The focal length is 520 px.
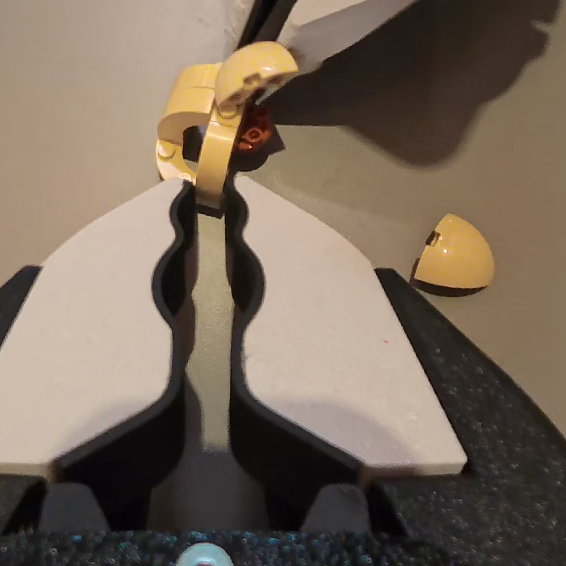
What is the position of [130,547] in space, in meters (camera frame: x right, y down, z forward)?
(-0.016, 0.026, 0.053)

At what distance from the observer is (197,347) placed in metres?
0.145

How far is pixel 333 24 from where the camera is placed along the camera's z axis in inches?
4.86

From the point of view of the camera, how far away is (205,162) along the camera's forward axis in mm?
132

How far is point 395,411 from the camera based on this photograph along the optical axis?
0.244ft

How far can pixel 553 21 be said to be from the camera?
17.7cm

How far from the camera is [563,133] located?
0.170m

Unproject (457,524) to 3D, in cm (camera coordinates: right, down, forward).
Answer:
(1.8, 2.6, 6.4)

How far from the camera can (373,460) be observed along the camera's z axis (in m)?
0.068

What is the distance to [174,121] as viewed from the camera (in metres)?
0.134

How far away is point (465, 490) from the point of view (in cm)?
6.7

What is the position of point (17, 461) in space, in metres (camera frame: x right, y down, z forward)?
(-0.033, 0.021, 0.062)
